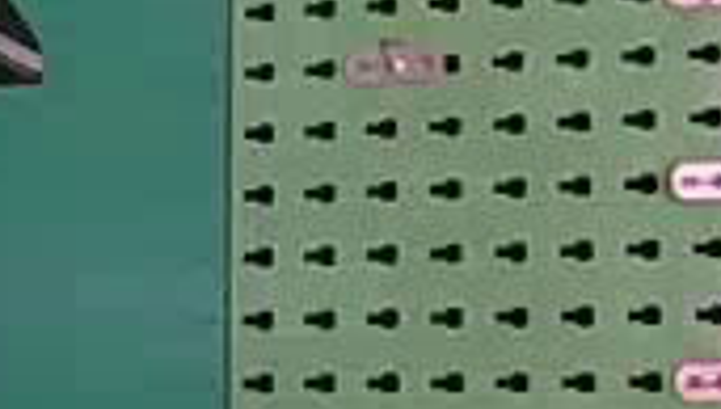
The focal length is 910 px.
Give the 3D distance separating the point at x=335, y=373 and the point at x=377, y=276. Roughly 8.1 centimeters.
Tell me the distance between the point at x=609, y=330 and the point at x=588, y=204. Roughly 9.6 centimeters.
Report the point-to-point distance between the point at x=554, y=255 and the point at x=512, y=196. Roughly 6.3 centimeters.
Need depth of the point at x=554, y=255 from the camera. Roughly 67.5 centimeters.
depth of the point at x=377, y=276 Roughly 69.9 centimeters.
